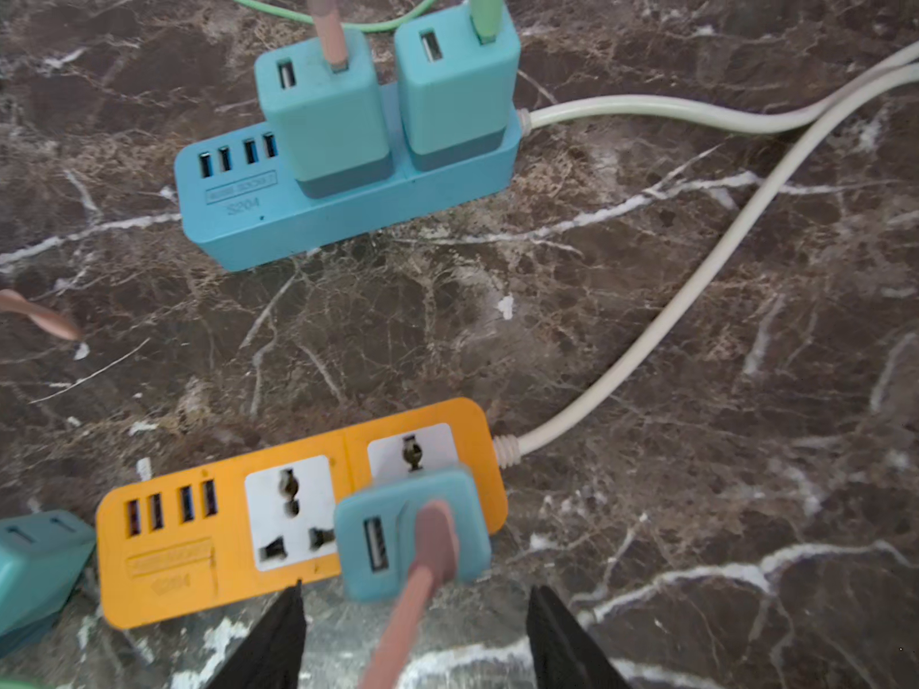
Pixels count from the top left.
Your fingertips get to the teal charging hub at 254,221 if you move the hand 7.3 centimetres to the left, 5.7 centimetres up and 11.5 centimetres forward.
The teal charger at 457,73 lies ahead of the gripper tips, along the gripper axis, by 9.1 centimetres.
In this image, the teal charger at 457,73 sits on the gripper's right.
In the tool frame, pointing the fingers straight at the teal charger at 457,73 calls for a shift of 1.4 centimetres to the right and 10.6 centimetres up.
